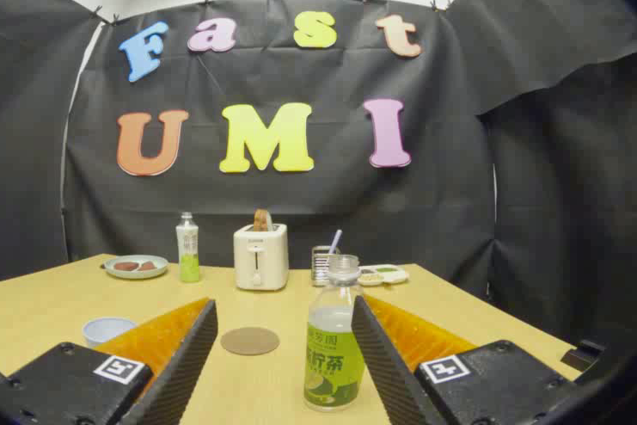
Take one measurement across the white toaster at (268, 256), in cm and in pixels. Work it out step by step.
Physical size ≈ 13.2 cm
Edge pixels: (234, 258), (287, 256)
Size in pixels = √((287 - 234)² + (258 - 256)²) = 53 px
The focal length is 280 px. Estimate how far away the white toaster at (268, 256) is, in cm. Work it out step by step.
Distance = focal length · physical size / size in pixels = 280 · 13.2 / 53 = 69.7 cm
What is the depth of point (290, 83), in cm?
98.4
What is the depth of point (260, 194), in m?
0.941
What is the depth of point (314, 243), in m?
0.928
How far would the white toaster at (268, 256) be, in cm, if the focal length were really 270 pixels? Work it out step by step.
Distance = focal length · physical size / size in pixels = 270 · 13.2 / 53 = 67.2 cm
